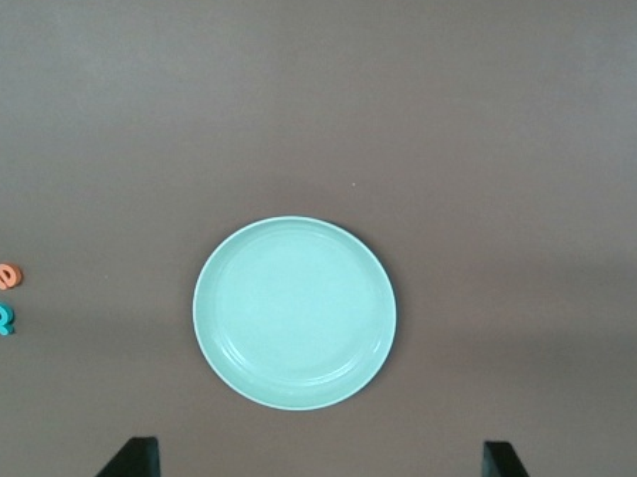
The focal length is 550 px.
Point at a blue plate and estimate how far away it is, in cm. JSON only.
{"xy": [294, 307], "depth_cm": 55.5}
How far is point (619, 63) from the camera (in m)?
0.503
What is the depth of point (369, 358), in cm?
55.0
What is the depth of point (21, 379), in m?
0.586
